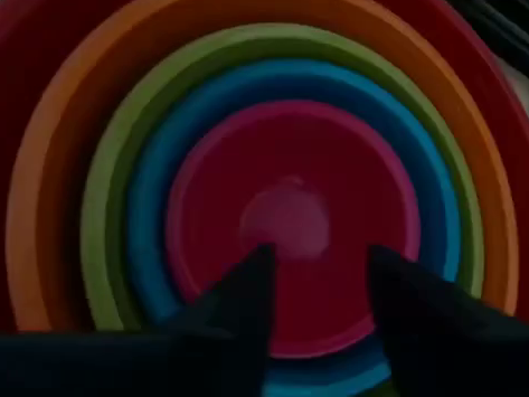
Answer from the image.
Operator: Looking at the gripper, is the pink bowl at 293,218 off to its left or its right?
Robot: Left.
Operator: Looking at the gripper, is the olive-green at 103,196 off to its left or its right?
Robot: Left.
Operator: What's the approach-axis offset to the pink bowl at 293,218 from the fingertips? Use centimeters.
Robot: Approximately 5.9 cm.
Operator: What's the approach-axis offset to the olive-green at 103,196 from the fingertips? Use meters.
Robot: Approximately 0.015 m.
